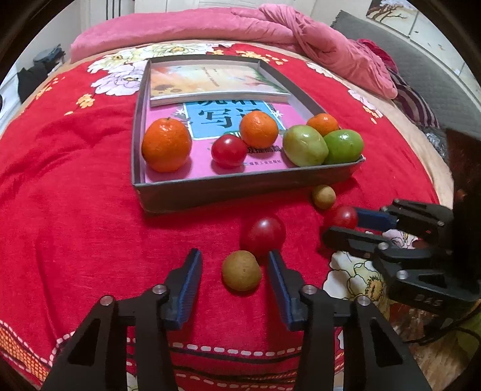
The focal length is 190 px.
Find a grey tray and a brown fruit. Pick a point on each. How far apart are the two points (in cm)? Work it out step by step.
Grey tray: at (240, 188), depth ≈ 13.4 cm
Brown fruit: at (241, 271), depth ≈ 10.9 cm
Difference across the image ≈ 5.2 cm
Depth difference = 13.4 − 10.9 = 2.5 cm
Straight-line distance = √(difference across the image² + depth difference²) = √(5.2² + 2.5²) = 5.8 cm
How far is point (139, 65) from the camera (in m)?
0.249
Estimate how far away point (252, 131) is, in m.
0.158
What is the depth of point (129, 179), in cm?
13.7
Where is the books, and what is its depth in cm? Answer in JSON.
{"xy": [210, 81], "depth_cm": 22.8}
